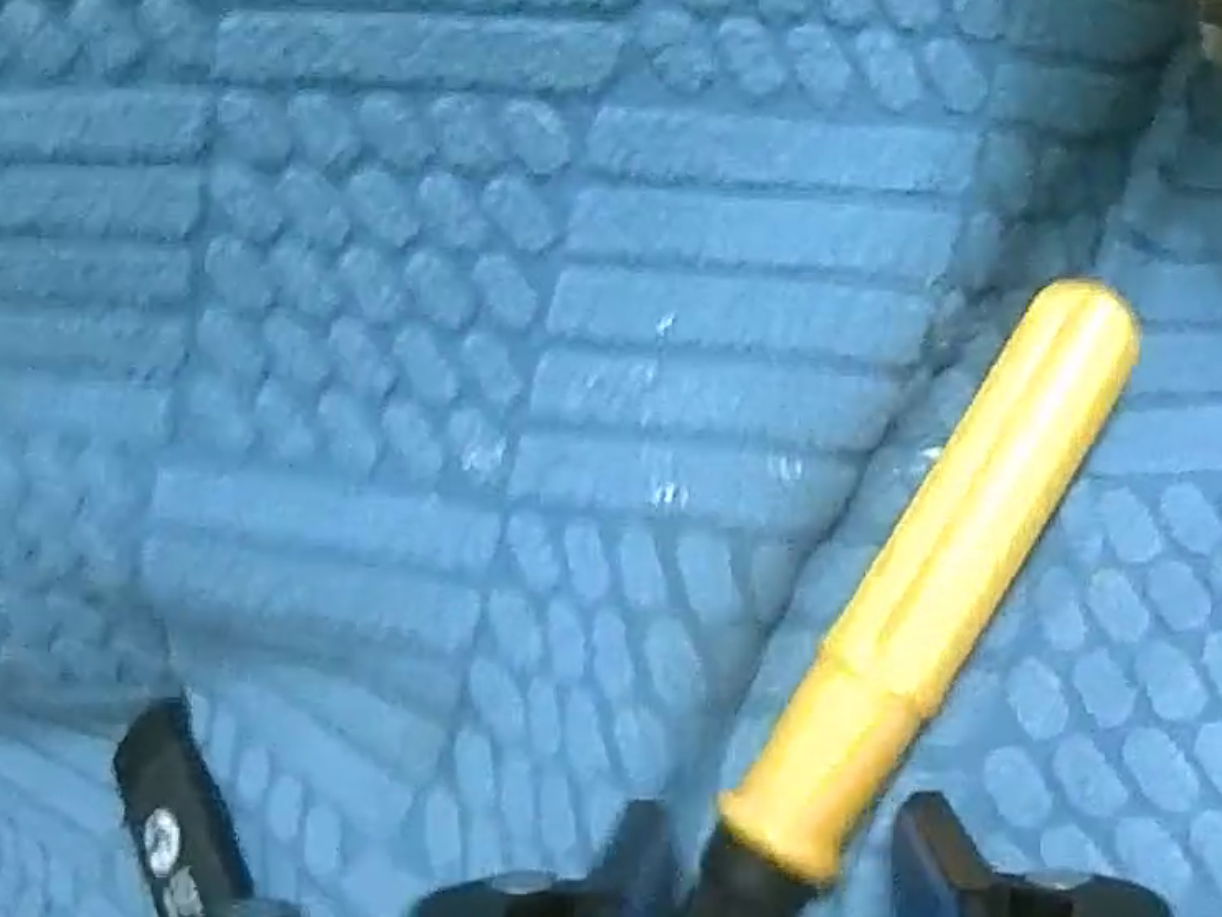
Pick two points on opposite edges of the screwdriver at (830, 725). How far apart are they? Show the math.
Actual span ≈ 1.5 cm
Endpoints: (790, 701), (897, 767)
Apparent span = √((897 − 790)² + (767 − 701)²) = 126 px
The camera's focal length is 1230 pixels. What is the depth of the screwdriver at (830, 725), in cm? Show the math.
Depth = focal length × actual span / apparent span = 1230 × 1.5 / 126 = 14.6 cm
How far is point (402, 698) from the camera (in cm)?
20.7
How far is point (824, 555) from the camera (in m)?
0.189
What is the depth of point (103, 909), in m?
0.212
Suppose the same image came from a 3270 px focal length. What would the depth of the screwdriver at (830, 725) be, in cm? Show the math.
Depth = focal length × actual span / apparent span = 3270 × 1.5 / 126 = 38.9 cm
